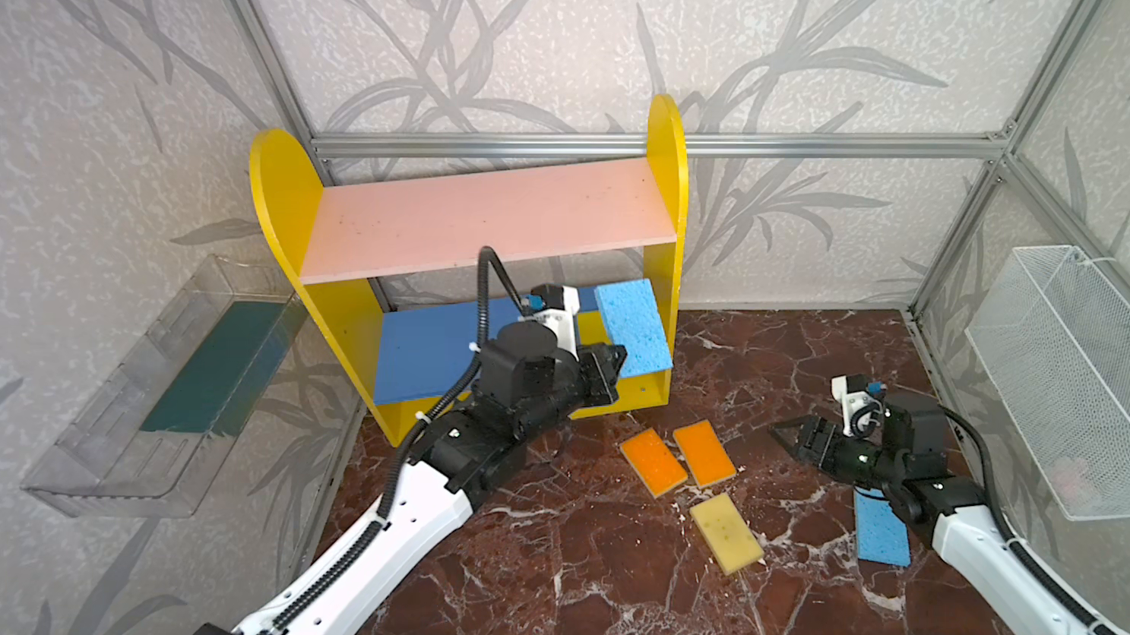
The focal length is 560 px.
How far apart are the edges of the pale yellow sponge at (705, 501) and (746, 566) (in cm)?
11.6
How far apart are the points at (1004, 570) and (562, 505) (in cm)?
63.2
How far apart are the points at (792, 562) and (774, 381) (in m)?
0.359
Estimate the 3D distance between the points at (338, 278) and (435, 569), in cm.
46.8
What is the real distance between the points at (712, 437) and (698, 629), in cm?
32.5
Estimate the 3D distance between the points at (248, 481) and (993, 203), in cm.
135.4
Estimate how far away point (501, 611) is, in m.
0.834
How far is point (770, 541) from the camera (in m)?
0.907
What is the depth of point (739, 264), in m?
1.200
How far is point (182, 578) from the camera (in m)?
0.720
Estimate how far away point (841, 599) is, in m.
0.852
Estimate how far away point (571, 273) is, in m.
1.212
